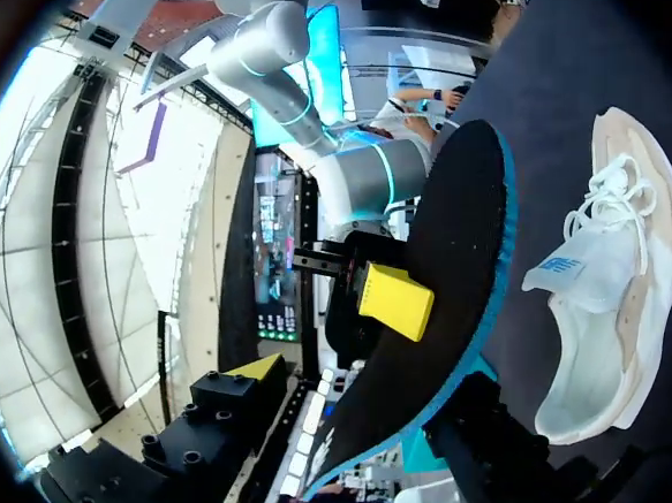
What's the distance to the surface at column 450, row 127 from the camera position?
0.64 meters
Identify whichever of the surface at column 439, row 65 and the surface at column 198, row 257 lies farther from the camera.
the surface at column 198, row 257
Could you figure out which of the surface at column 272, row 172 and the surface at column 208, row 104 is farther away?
the surface at column 272, row 172
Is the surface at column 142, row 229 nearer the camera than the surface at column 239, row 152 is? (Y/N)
Y
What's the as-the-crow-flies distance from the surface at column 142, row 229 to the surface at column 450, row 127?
5.21 meters
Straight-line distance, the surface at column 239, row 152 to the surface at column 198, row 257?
2.80 meters
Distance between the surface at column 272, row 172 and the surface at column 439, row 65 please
5.77 meters
